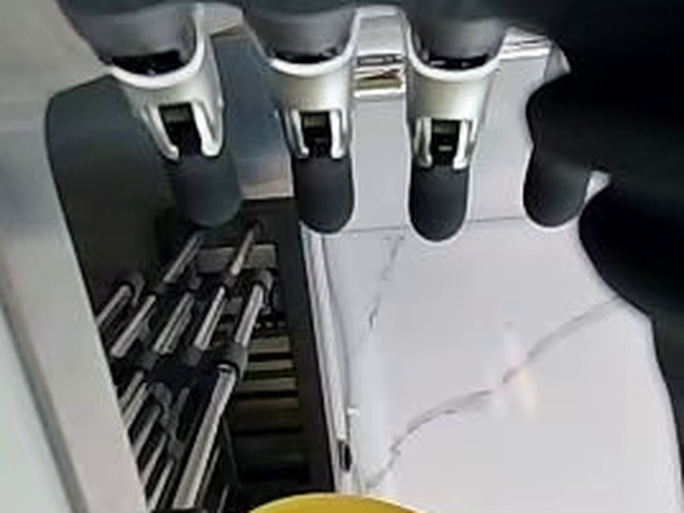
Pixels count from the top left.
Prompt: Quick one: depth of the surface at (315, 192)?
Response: 0.184 meters

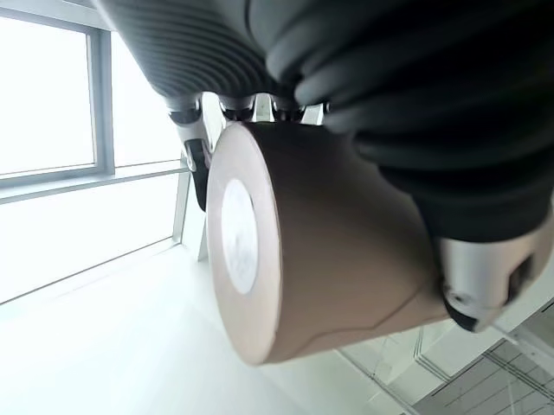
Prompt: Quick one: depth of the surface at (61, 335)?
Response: 1.491 meters

